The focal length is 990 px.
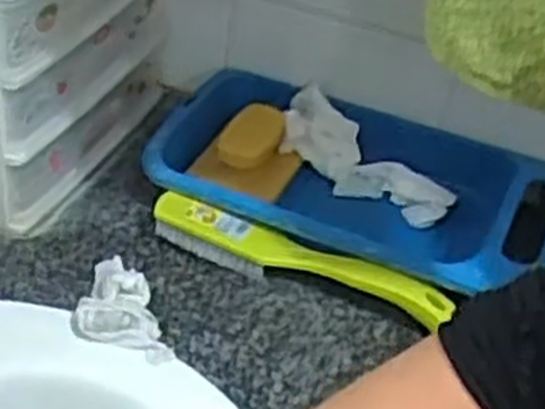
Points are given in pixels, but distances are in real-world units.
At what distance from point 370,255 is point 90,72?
26.9 cm

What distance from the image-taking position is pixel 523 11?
0.500 m

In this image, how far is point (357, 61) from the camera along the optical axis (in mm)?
851

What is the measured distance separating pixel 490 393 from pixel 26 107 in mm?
460

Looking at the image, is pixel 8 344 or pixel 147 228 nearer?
pixel 8 344

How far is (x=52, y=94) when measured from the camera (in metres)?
0.744

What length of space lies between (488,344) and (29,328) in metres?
0.414

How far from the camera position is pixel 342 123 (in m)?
0.863

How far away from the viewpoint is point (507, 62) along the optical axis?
52.0cm

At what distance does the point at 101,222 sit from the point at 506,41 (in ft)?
1.285

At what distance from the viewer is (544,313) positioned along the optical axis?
1.167 ft

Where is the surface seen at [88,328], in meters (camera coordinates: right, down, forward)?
(-0.124, 0.084, 0.668)

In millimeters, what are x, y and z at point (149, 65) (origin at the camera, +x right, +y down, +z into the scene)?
(-111, -126, 892)

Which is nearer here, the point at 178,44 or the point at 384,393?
the point at 384,393

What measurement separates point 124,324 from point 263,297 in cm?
11.9

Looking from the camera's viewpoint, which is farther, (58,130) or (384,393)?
(58,130)

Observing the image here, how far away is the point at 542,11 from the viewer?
19.45 inches

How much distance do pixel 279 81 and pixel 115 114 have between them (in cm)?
15.3

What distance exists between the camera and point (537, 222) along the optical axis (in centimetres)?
84.4

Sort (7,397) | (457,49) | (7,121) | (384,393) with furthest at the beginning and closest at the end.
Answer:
(7,121)
(7,397)
(457,49)
(384,393)

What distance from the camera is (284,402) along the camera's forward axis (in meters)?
0.671

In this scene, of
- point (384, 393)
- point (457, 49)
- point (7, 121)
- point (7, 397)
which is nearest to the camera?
point (384, 393)

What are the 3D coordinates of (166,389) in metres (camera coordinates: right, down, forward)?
(-0.070, 0.121, 0.655)
